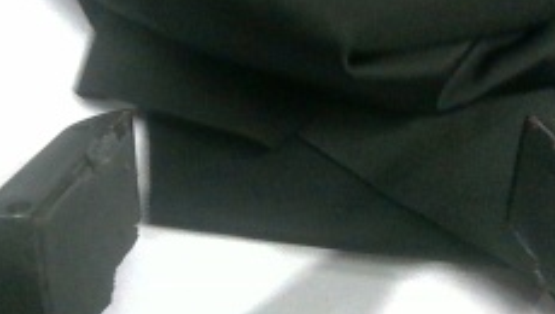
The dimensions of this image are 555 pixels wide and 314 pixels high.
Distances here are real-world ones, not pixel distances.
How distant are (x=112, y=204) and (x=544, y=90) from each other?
15.6 centimetres

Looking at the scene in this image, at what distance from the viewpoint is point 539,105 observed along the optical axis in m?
0.179

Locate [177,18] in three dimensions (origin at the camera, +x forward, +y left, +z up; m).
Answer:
(0.134, 0.026, 0.036)

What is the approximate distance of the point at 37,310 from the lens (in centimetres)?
6.7

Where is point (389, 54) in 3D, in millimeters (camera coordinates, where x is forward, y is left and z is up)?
(148, -32, 29)

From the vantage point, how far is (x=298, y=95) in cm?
15.0

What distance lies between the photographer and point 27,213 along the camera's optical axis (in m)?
0.064

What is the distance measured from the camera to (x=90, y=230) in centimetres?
7.7

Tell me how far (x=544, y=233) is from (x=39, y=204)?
7.6cm

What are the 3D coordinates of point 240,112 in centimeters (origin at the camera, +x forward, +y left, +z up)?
(14.1, 1.0, 1.2)

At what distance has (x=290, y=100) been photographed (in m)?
0.148

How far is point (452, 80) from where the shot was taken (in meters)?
0.156

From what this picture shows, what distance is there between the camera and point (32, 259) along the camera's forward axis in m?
0.065

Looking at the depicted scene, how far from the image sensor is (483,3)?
0.536ft
